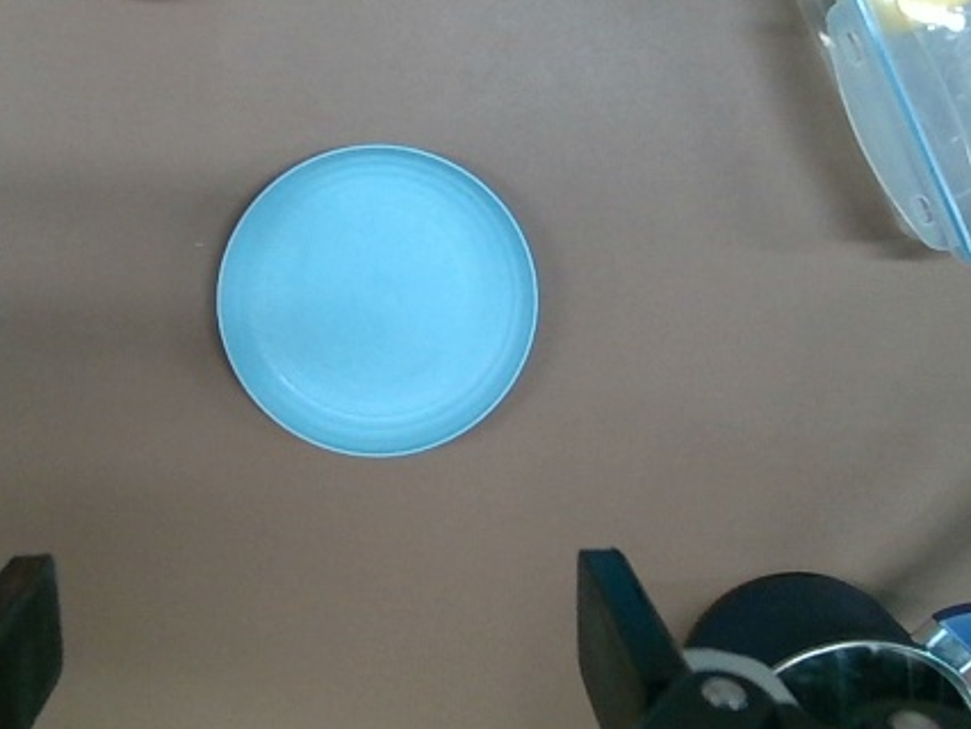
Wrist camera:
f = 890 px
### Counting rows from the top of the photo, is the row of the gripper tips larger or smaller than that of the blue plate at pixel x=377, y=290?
Larger.

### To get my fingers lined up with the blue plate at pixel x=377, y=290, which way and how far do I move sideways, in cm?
1.3 centimeters to the right.

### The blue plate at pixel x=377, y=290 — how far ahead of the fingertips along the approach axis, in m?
0.405 meters.

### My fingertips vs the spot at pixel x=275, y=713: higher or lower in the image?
Higher.

